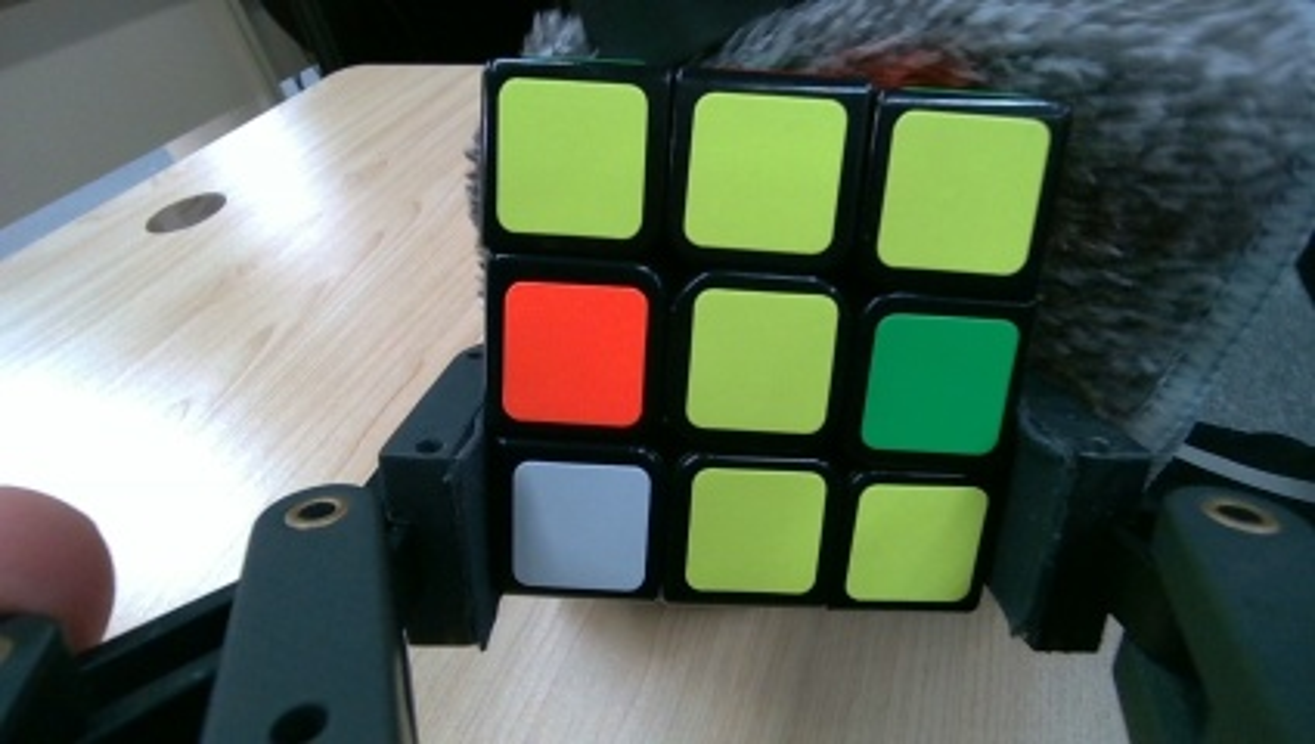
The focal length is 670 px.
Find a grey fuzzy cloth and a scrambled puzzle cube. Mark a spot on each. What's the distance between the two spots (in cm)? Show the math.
Grey fuzzy cloth: at (1180, 75), depth ≈ 9.3 cm
Scrambled puzzle cube: at (764, 230), depth ≈ 7.7 cm
Difference across the image ≈ 6.6 cm
Depth difference = 9.3 - 7.7 = 1.6 cm
Straight-line distance = √(difference across the image² + depth difference²) = √(6.6² + 1.6²) = 6.8 cm
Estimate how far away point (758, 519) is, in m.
0.085
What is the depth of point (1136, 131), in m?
0.096
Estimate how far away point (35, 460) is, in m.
0.269
